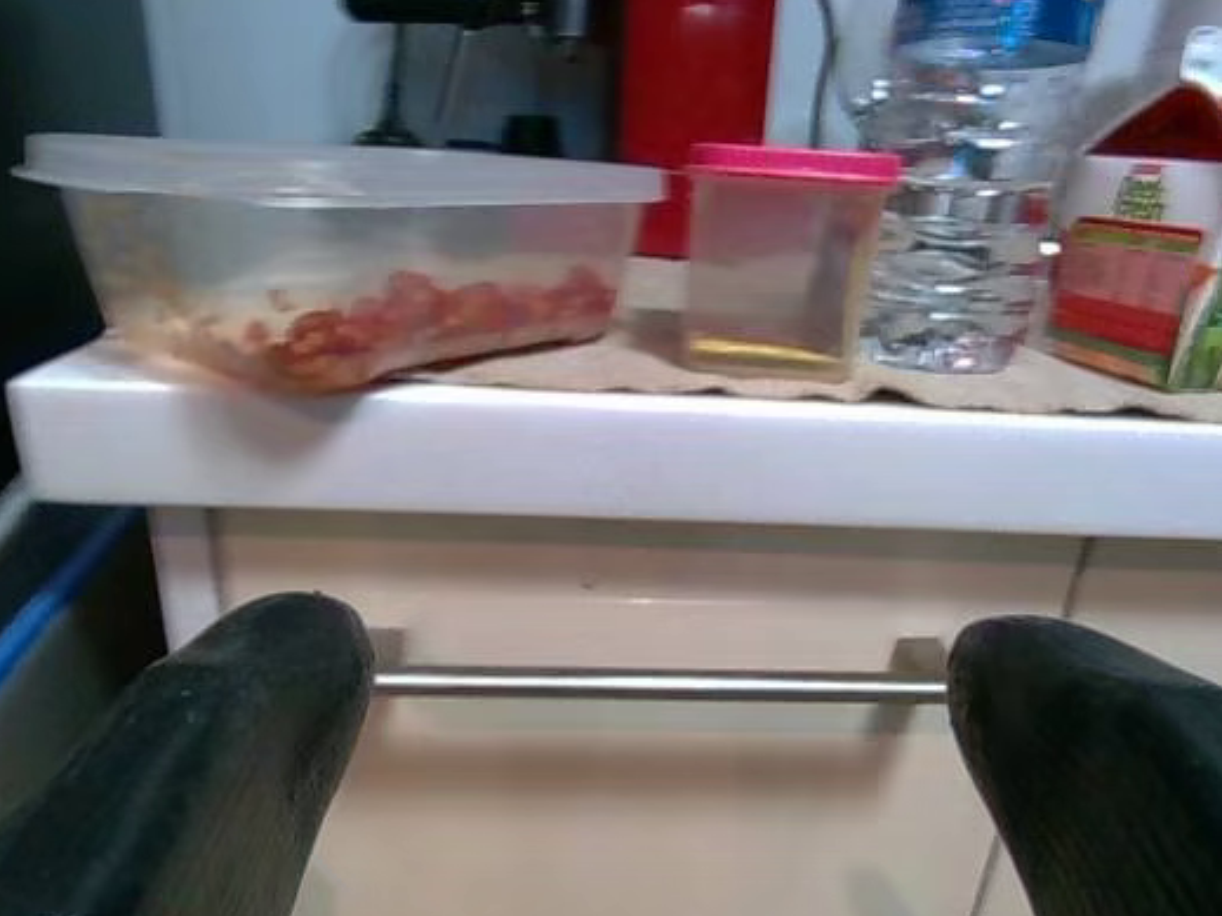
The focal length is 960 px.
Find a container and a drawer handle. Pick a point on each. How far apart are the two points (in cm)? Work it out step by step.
Container: pixel (782, 217), depth ≈ 29.7 cm
Drawer handle: pixel (914, 681), depth ≈ 33.8 cm
Offset in the image plane ≈ 16.0 cm
Depth offset = 33.8 − 29.7 = 4.1 cm
Straight-line distance = √(offset in the image plane² + depth offset²) = √(16.0² + 4.1²) = 16.5 cm
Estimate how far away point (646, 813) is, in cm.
38.0
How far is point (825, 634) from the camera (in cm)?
34.5
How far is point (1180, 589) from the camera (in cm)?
34.5
